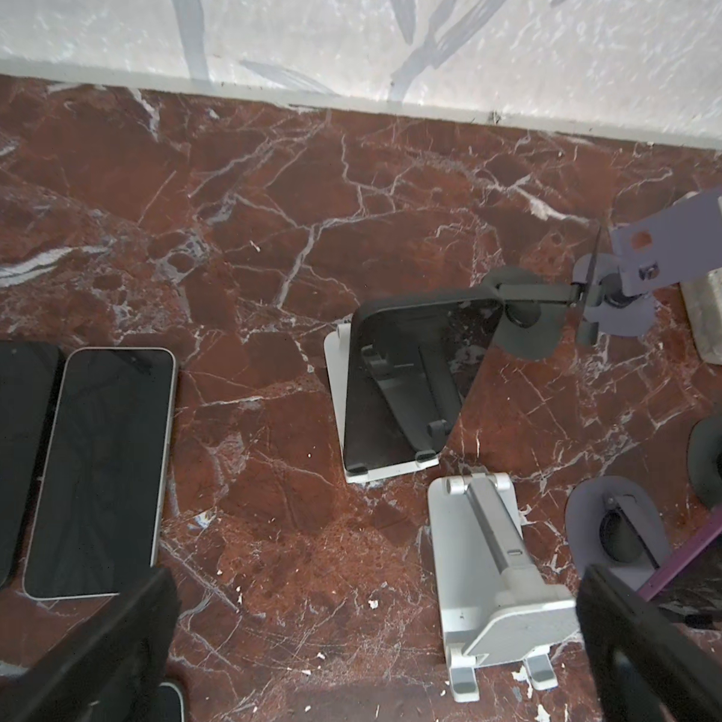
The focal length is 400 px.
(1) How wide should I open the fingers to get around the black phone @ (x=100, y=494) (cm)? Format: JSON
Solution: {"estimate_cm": 7.3}
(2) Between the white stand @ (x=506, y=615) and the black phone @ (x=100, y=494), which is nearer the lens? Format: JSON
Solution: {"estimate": "white stand"}
